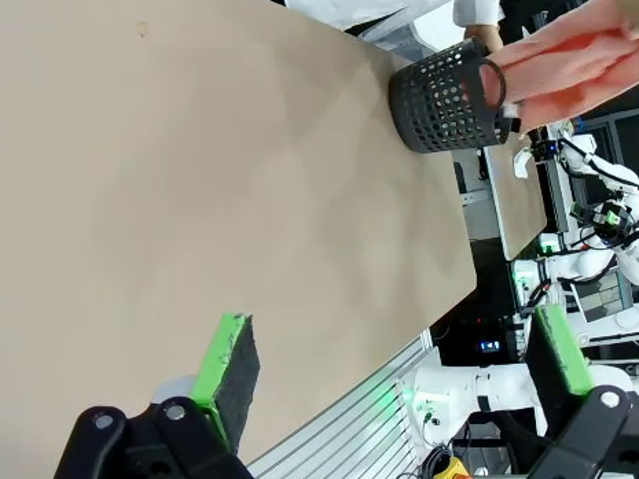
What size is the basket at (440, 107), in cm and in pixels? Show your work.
Actual span ≈ 19.5 cm
Opposite edges: (434, 55), (464, 147)
Apparent span = √((464 - 434)² + (147 - 55)²) = 97 px
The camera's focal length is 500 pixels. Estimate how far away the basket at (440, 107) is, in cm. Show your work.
Depth = focal length × actual span / apparent span = 500 × 19.5 / 97 = 100.5 cm
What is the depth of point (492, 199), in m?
2.132
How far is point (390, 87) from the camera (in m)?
1.033
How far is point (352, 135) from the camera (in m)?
0.856
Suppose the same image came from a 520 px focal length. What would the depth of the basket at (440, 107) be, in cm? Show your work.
Depth = focal length × actual span / apparent span = 520 × 19.5 / 97 = 104.5 cm
